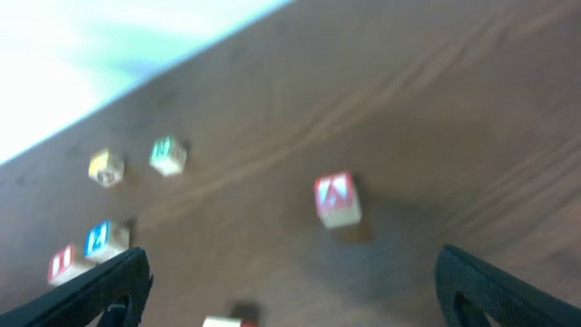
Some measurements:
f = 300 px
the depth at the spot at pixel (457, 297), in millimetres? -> 82mm.
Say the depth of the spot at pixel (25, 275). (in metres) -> Looks like 0.365m.
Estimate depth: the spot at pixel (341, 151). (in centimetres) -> Close to 29.6cm.
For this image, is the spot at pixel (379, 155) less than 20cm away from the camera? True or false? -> false
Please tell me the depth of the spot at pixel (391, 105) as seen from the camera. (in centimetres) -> 30.6cm.
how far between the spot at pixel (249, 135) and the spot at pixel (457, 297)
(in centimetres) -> approx 30.3cm
